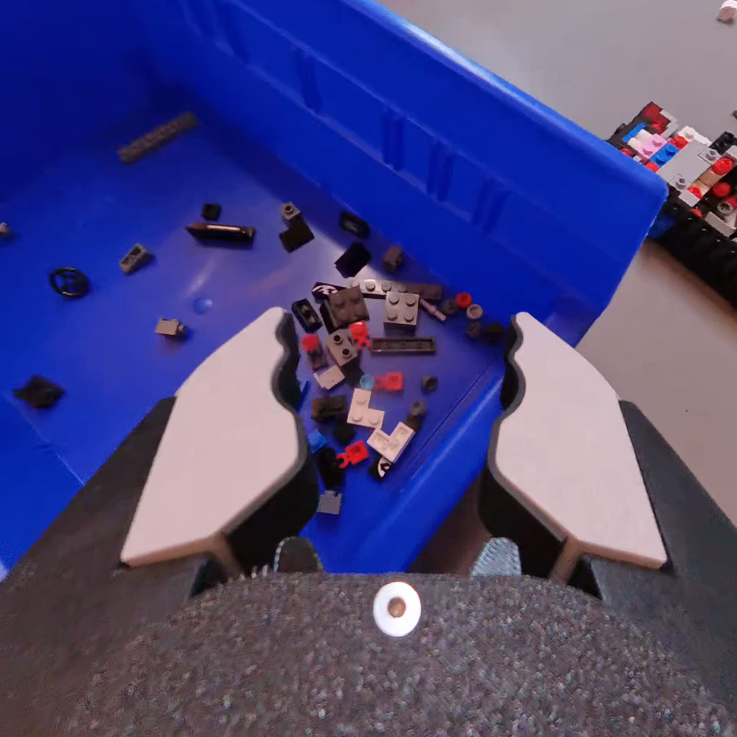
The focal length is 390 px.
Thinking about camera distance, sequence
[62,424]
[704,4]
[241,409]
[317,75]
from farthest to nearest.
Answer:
[704,4], [62,424], [317,75], [241,409]

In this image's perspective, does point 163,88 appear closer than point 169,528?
No

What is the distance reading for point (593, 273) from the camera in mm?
124

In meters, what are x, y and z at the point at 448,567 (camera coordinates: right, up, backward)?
(0.035, -0.085, -0.171)

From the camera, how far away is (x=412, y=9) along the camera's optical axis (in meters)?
0.243

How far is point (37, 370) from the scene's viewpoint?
20.7 centimetres

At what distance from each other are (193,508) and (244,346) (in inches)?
1.89

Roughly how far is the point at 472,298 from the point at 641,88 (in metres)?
0.181

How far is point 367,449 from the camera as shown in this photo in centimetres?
18.3

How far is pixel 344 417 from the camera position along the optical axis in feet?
0.605

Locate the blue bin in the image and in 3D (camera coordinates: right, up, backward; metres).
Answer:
(442, 88), at (0.023, 0.088, -0.113)

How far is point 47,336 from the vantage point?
0.211m

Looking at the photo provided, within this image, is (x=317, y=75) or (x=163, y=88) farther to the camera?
(x=163, y=88)

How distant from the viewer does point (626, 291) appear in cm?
18.8

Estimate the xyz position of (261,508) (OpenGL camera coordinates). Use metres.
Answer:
(-0.017, -0.023, -0.068)

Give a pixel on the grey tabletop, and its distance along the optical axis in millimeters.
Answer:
(643, 3), 226 millimeters

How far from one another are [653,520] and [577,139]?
9.4 cm

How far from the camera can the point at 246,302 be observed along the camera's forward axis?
206 millimetres

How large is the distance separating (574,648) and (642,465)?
0.039 metres
